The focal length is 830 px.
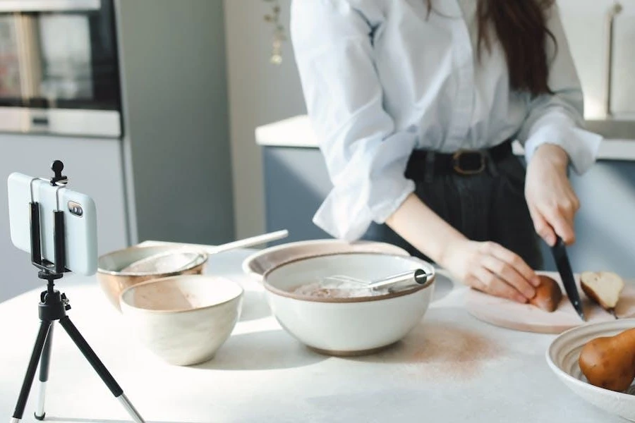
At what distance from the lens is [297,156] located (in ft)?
7.98

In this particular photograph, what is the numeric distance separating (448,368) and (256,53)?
2269 millimetres

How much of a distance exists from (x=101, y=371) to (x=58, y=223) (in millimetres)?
145

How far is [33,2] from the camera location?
2621mm

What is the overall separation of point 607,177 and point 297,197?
86cm

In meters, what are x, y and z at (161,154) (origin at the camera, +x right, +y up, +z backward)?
(-0.51, 0.19, -2.73)

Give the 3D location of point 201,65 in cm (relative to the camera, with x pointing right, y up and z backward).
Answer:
(-40, 51, -290)

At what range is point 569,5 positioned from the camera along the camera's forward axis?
2.61m

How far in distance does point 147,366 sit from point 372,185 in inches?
20.7

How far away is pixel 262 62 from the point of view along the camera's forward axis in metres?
3.03

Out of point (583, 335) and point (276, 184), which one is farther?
point (276, 184)

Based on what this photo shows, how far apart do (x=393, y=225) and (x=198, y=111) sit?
1.70m

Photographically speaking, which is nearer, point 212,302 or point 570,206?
point 212,302

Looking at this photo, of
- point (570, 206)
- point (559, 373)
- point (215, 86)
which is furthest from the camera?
point (215, 86)

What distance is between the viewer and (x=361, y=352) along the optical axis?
0.94 metres

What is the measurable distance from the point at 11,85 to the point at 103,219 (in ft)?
1.81

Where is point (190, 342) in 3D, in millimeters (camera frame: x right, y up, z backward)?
(-137, -142, -905)

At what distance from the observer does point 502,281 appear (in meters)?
1.11

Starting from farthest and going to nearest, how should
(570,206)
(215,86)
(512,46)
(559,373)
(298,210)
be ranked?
(215,86), (298,210), (512,46), (570,206), (559,373)

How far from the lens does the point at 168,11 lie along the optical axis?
269 centimetres

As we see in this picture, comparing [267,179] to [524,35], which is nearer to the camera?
[524,35]

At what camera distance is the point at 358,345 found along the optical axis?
93 centimetres

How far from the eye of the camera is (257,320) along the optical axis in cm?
108
